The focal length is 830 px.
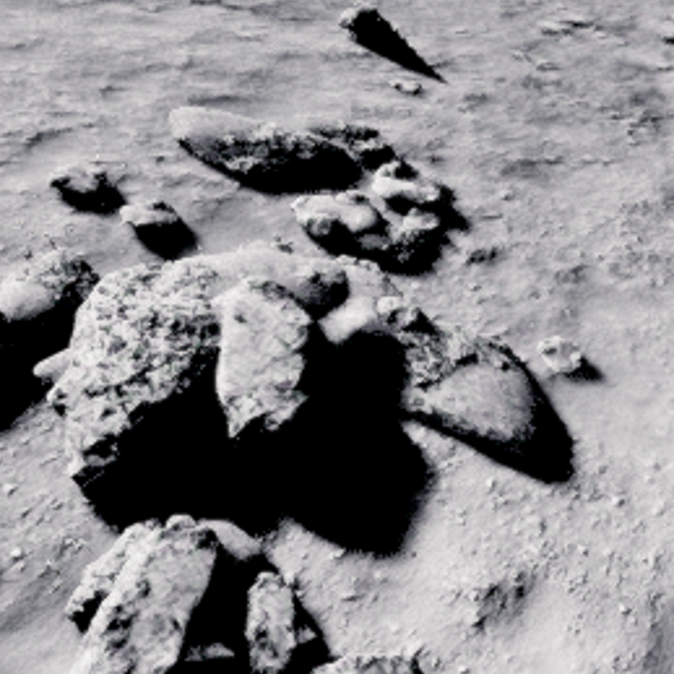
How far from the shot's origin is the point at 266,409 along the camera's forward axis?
6822mm

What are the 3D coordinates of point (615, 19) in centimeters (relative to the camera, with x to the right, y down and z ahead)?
(587, -675, 1625)

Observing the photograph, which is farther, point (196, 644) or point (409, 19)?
point (409, 19)

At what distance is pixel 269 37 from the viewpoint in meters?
12.9

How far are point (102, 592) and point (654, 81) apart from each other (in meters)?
12.8

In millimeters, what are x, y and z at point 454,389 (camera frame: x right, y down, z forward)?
(1069, 431, 7620)

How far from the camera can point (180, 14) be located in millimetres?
12930

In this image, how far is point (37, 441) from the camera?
273 inches

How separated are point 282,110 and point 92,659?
7.45 m

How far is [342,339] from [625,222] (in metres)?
5.01

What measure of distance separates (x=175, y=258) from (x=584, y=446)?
4302 mm

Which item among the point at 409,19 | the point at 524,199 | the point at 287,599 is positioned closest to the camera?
the point at 287,599

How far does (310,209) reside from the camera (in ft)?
30.8

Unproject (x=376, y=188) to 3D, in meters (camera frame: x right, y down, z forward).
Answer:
(0.48, -1.82, 10.12)

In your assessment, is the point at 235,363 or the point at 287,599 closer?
the point at 287,599

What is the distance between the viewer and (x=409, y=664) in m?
5.80

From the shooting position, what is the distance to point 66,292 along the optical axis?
785 centimetres

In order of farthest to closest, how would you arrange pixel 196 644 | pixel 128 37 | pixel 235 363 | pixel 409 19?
pixel 409 19 → pixel 128 37 → pixel 235 363 → pixel 196 644

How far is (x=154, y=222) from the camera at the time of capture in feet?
28.9

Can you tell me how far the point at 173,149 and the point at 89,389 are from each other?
4.09 m

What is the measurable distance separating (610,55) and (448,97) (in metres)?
4.59

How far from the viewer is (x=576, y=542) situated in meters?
6.79

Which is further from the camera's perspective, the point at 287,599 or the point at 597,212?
the point at 597,212
